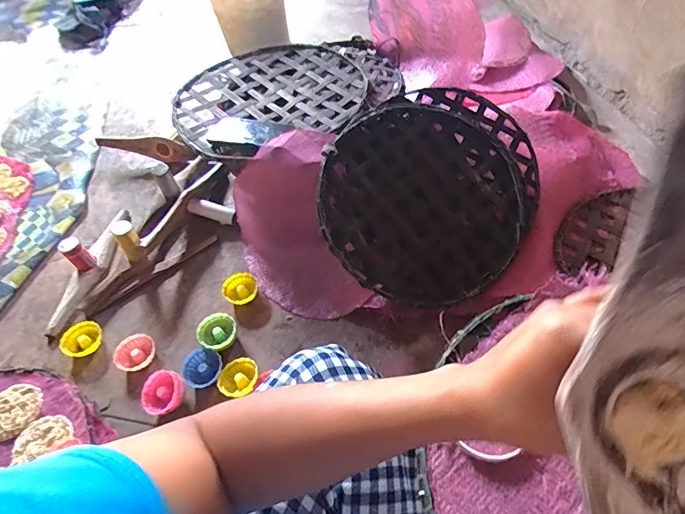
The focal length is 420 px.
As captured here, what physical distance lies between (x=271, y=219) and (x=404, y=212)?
10.91 inches

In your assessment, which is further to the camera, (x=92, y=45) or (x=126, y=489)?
(x=92, y=45)

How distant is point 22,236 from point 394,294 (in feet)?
2.539

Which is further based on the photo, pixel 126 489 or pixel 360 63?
pixel 360 63

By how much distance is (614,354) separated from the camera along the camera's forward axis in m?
0.169

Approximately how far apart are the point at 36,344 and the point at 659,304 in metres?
0.906

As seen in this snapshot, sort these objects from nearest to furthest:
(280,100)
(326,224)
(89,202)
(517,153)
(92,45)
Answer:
1. (326,224)
2. (517,153)
3. (280,100)
4. (89,202)
5. (92,45)

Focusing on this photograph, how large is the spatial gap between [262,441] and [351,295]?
454 mm

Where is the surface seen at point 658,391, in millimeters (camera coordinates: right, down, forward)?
(136, 58, 173)

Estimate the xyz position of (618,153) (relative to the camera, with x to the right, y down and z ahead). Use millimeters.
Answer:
(586, -220, 856)

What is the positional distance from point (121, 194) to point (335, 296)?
58.9 centimetres

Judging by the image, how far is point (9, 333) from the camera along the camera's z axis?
799 mm

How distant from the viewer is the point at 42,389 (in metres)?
0.665

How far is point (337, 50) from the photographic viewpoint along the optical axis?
3.261 ft

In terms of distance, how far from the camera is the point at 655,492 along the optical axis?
0.169m

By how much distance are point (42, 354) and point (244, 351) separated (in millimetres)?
352

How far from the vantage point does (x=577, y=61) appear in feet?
3.586

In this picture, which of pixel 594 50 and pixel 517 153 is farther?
pixel 594 50

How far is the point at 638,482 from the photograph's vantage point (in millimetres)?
171

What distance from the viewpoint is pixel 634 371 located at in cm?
16.8

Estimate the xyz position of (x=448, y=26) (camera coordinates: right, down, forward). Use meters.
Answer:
(0.208, -0.449, 0.813)

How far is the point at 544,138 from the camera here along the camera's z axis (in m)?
0.845

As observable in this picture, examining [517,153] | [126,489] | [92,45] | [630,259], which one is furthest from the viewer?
[92,45]
